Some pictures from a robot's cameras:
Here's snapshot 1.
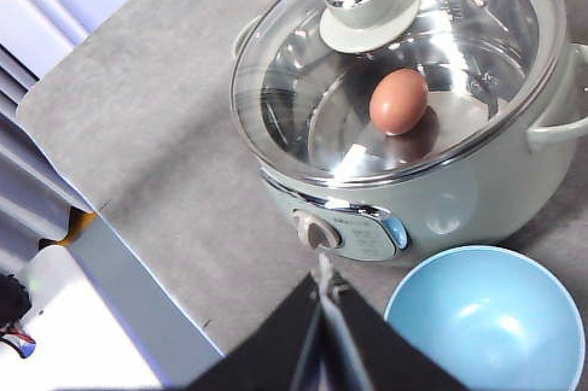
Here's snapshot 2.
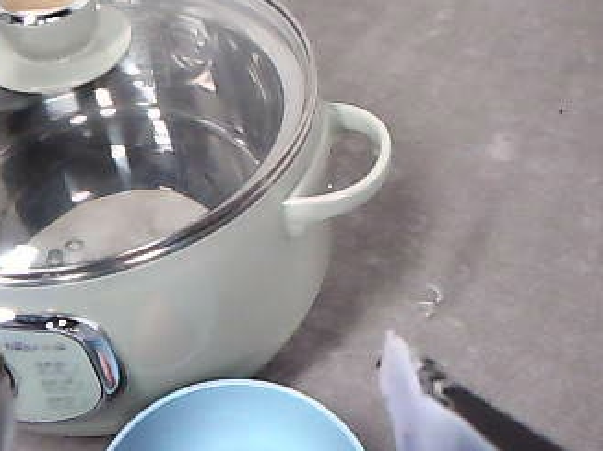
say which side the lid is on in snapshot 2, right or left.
left
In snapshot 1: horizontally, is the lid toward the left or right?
right
